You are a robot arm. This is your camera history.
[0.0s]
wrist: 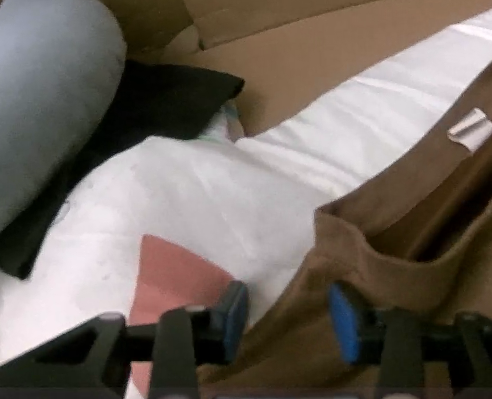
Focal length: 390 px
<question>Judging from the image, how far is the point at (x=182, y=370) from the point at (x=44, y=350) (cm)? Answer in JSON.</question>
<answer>{"estimate_cm": 3}</answer>
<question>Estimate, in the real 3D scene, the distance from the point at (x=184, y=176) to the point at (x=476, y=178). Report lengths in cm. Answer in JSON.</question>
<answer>{"estimate_cm": 13}</answer>
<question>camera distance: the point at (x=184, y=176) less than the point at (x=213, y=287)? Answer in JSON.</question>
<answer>{"estimate": false}</answer>
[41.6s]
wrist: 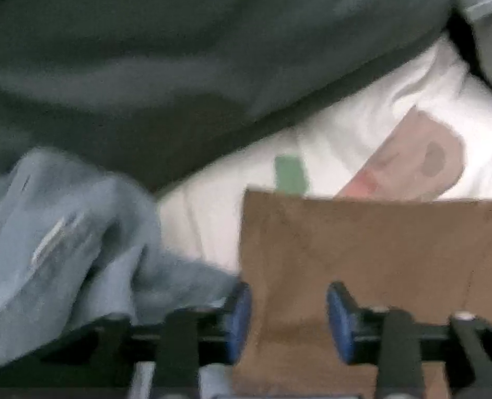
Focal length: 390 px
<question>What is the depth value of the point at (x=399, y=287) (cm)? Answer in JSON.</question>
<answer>{"estimate_cm": 27}</answer>
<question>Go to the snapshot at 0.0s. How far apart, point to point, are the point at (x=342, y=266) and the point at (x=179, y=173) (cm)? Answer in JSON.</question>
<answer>{"estimate_cm": 8}</answer>
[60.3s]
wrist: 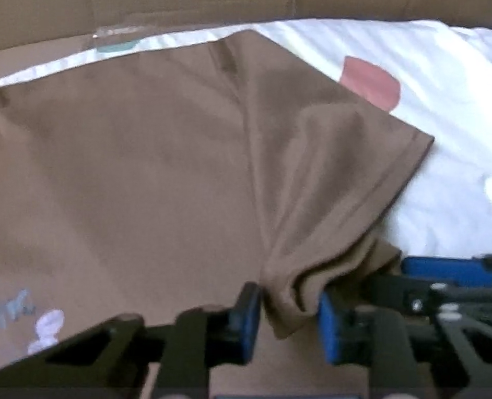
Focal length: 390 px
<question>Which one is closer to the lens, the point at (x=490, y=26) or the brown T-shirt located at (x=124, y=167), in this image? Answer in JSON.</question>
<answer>{"estimate": "brown T-shirt located at (x=124, y=167)"}</answer>
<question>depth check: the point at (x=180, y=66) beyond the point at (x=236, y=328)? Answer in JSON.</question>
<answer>{"estimate": true}</answer>
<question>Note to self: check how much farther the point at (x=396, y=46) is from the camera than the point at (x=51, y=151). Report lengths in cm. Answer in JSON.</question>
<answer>{"estimate_cm": 6}</answer>
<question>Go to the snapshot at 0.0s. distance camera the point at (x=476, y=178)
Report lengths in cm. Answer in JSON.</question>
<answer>{"estimate_cm": 14}</answer>
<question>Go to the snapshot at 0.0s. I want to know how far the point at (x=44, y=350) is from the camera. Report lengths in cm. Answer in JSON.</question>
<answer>{"estimate_cm": 7}</answer>
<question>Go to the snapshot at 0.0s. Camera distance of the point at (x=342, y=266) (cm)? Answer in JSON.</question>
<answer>{"estimate_cm": 14}</answer>
